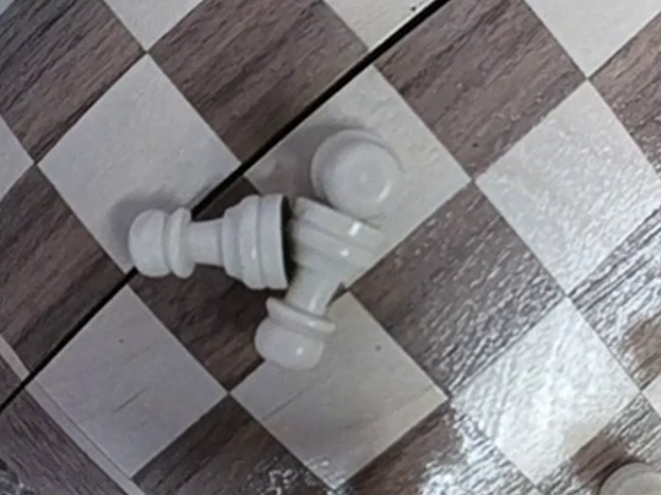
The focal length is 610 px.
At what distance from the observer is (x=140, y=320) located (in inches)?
4.43

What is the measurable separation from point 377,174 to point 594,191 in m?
0.044

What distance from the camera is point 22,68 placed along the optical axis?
10.6 centimetres

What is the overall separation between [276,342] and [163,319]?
0.027m

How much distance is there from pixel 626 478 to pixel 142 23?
135 millimetres

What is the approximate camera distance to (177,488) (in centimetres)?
11.7

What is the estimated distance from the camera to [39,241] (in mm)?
110

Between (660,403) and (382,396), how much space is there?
6.2cm

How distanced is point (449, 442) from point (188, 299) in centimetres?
5.8

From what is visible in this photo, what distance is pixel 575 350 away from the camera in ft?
0.373

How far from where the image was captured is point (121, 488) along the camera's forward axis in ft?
0.385

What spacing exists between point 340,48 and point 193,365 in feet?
0.213

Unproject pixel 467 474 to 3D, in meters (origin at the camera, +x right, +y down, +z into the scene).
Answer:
(0.027, 0.047, 0.117)

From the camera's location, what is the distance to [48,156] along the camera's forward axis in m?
0.109

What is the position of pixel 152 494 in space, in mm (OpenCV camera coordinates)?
(-38, 52, 118)

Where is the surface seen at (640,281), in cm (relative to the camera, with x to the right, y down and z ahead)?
(6.3, 0.7, 11.2)

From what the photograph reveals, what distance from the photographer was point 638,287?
0.112m

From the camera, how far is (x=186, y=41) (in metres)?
0.106
